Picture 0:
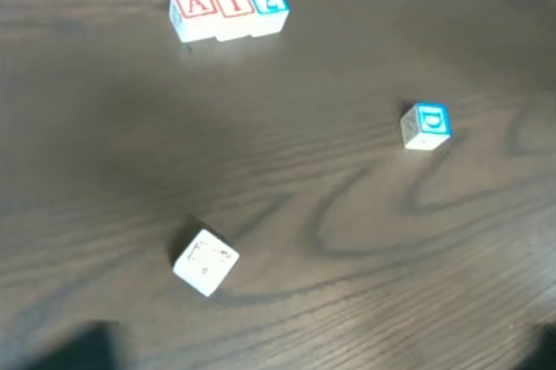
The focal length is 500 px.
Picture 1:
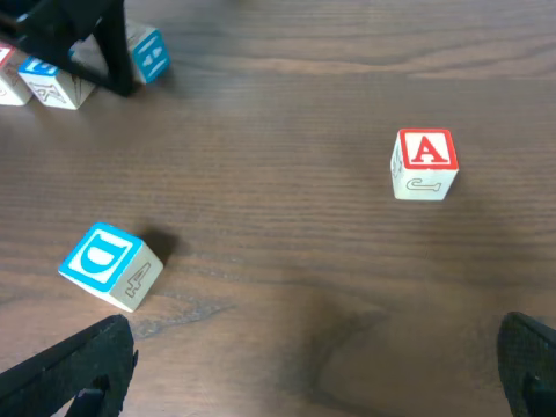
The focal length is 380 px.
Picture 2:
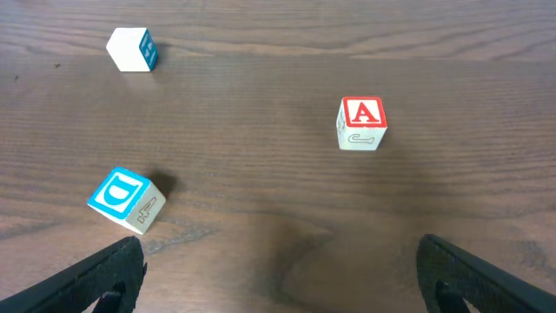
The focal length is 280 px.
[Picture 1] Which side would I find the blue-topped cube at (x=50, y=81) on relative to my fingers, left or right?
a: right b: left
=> b: left
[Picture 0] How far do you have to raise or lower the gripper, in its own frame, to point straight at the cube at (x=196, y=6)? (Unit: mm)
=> up by 15 mm
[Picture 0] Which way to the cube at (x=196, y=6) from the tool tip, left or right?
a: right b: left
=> b: left
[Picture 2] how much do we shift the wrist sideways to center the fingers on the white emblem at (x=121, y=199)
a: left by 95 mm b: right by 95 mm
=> a: left by 95 mm
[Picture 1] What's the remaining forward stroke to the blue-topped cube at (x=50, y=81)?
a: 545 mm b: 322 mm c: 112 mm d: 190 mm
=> d: 190 mm
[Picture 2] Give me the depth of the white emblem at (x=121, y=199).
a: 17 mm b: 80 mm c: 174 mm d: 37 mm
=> c: 174 mm
